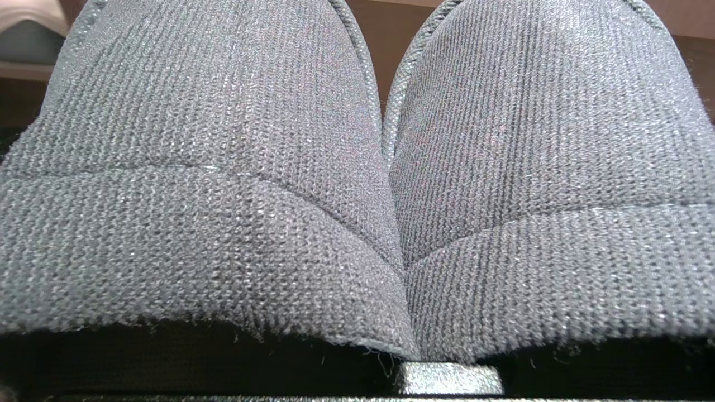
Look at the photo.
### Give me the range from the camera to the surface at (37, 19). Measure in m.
The range from the camera to the surface at (37, 19) is 0.607 metres.

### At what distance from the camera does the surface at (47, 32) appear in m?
The depth at the surface at (47, 32) is 0.623 metres.

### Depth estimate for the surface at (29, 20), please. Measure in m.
From the viewpoint of this photo, the surface at (29, 20) is 0.606 metres away.

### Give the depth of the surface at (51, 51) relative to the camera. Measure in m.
The z-distance from the camera to the surface at (51, 51) is 0.631 metres.

